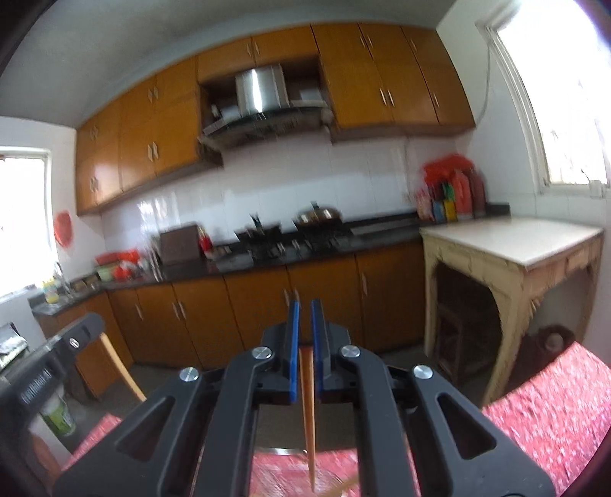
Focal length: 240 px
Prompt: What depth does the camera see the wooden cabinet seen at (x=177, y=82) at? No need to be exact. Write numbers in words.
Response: one hundred twenty-three centimetres

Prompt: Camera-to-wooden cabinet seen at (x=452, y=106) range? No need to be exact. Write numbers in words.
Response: one hundred twenty-one centimetres

